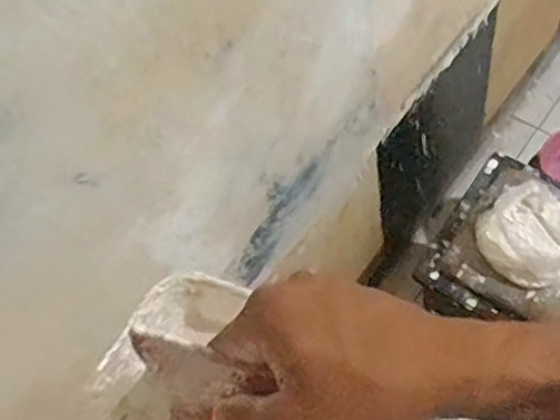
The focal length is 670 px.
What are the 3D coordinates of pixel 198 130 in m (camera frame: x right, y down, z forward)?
(-0.076, -0.077, 0.679)

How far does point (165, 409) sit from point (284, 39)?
0.459 meters

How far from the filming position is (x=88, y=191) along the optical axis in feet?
1.997

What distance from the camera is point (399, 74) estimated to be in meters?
0.989

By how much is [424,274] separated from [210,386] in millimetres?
795

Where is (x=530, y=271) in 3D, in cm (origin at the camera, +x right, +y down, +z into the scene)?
(37.6, 9.2, 95.7)

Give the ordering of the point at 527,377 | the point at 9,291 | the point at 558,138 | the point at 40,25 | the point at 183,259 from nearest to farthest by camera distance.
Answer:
1. the point at 527,377
2. the point at 40,25
3. the point at 9,291
4. the point at 183,259
5. the point at 558,138

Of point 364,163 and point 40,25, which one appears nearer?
point 40,25

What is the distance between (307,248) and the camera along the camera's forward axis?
1018mm

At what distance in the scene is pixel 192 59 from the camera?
2.041 feet

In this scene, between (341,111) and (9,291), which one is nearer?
(9,291)

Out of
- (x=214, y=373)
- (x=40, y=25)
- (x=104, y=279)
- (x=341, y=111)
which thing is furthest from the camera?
(x=341, y=111)

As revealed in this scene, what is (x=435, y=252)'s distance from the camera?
1065mm

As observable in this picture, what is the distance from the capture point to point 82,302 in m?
0.688

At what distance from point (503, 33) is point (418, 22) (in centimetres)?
62.4

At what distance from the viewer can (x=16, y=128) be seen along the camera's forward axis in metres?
0.517

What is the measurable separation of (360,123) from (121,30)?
0.482 m

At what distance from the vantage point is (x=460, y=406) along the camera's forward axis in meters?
0.265

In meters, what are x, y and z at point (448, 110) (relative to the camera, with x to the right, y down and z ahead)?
(0.396, -0.234, 1.536)

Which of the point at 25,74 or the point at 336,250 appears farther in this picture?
the point at 336,250

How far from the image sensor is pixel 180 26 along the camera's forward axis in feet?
1.937

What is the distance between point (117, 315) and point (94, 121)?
9.53 inches

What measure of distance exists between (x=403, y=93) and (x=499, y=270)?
0.315m
